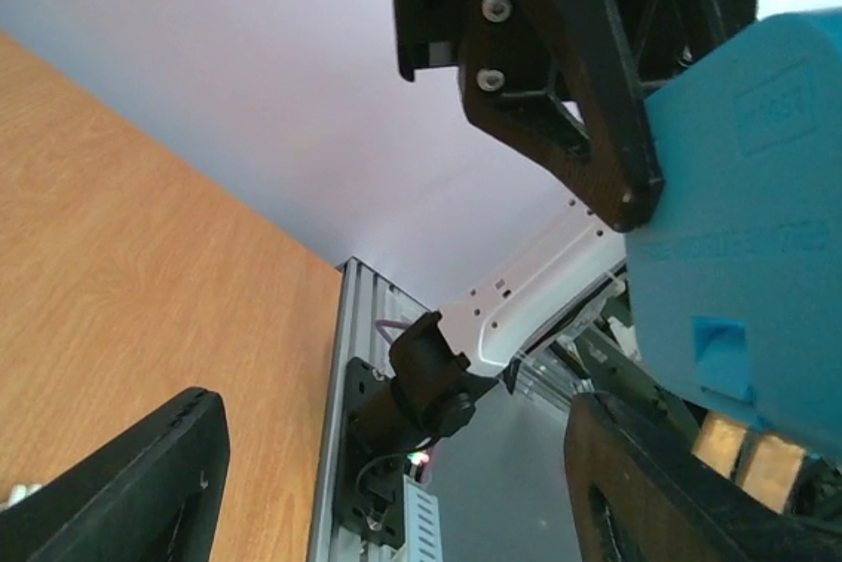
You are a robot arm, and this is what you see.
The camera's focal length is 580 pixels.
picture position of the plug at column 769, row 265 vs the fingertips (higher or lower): Higher
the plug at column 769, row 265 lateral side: Right
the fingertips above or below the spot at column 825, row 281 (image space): Below
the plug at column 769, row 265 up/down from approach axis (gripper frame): 35 millimetres up
